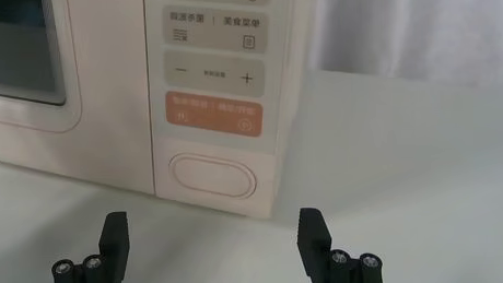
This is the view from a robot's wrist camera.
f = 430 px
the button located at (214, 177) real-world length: 5.8 centimeters
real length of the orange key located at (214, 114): 5.7 centimeters
